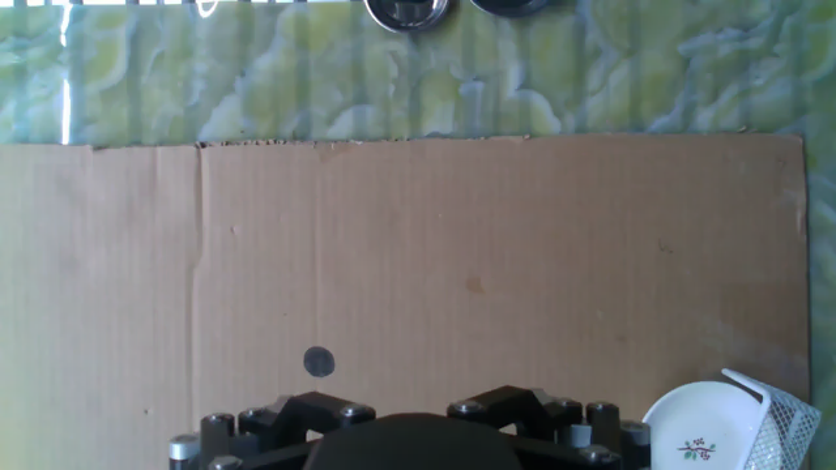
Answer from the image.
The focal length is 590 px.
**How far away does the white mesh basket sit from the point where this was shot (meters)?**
about 0.368 m

